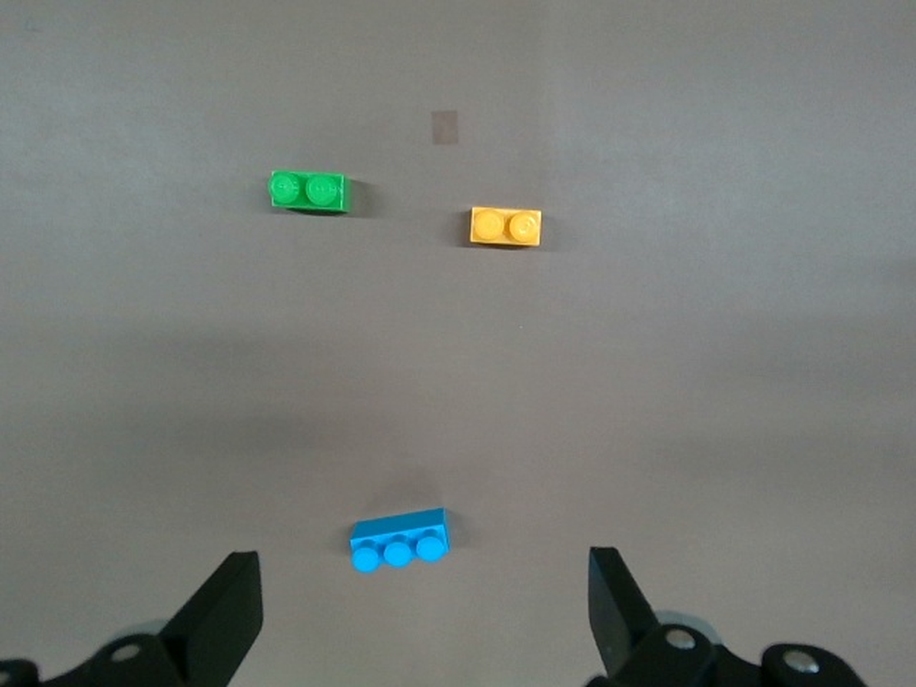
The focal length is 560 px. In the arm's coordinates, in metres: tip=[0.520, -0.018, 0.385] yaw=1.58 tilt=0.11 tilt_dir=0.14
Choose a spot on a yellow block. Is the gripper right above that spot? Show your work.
Yellow block: at (494, 225)
Spot straight below the gripper: (446, 336)
Offset right in the image ≈ 0.046 m
Offset up in the image ≈ 0.106 m
Image right, in the arm's axes = (cos(yaw), sin(yaw)) = (cos(1.58), sin(1.58)) = (-0.009, 1.000)
Image up, in the arm's axes = (-sin(yaw), cos(yaw)) = (-1.000, -0.009)
Move = offset right × image right + offset up × image up = 0.046 × (-0.009, 1.000) + 0.106 × (-1.000, -0.009) = (-0.106, 0.045) m
Target = tip + move = (0.520, -0.018) + (-0.106, 0.045) = (0.414, 0.027) m
Length of the move = √((-0.106)² + 0.045²) = 0.115 m
Lined up (within 0.02 m)? 0.115 ≥ 0.02, so no
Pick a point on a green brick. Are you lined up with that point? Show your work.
Green brick: at (319, 192)
Spot straight below the gripper: (446, 336)
Offset right in the image ≈ -0.105 m
Offset up in the image ≈ 0.136 m
Image right, in the arm's axes = (cos(yaw), sin(yaw)) = (cos(1.58), sin(1.58)) = (-0.009, 1.000)
Image up, in the arm's axes = (-sin(yaw), cos(yaw)) = (-1.000, -0.009)
Move = offset right × image right + offset up × image up = -0.105 × (-0.009, 1.000) + 0.136 × (-1.000, -0.009) = (-0.135, -0.106) m
Target = tip + move = (0.520, -0.018) + (-0.135, -0.106) = (0.385, -0.124) m
Length of the move = √((-0.135)² + (-0.106)²) = 0.172 m
Lined up (within 0.02 m)? 0.172 ≥ 0.02, so no
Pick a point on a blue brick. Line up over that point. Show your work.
Blue brick: at (395, 540)
Spot straight below the gripper: (446, 336)
Offset right in the image ≈ -0.056 m
Offset up in the image ≈ -0.197 m
Image right, in the arm's axes = (cos(yaw), sin(yaw)) = (cos(1.58), sin(1.58)) = (-0.009, 1.000)
Image up, in the arm's axes = (-sin(yaw), cos(yaw)) = (-1.000, -0.009)
Move = offset right × image right + offset up × image up = -0.056 × (-0.009, 1.000) + (-0.197) × (-1.000, -0.009) = (0.198, -0.054) m
Target = tip + move = (0.520, -0.018) + (0.198, -0.054) = (0.718, -0.072) m
Length of the move = √(0.198² + (-0.054)²) = 0.205 m
Lined up to begin with (within 0.02 m)? 0.205 ≥ 0.02, so no
